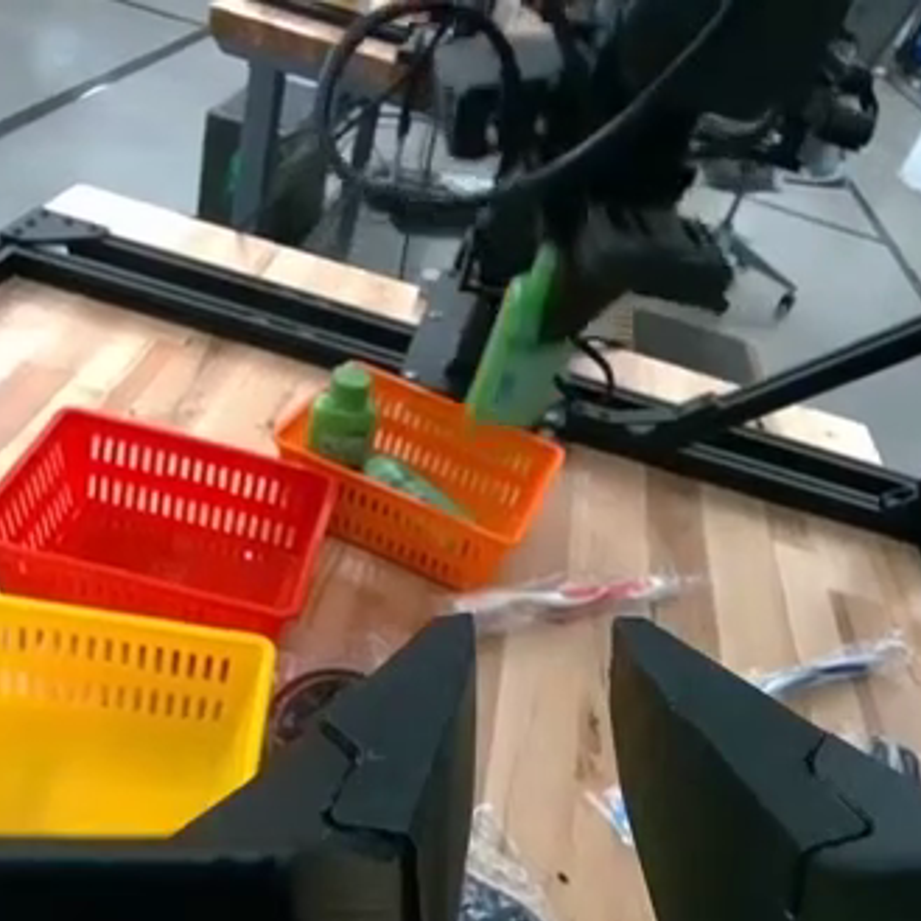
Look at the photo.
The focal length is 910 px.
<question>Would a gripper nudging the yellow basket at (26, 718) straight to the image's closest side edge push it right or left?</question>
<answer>Left</answer>
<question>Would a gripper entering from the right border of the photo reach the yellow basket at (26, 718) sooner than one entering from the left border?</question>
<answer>No</answer>
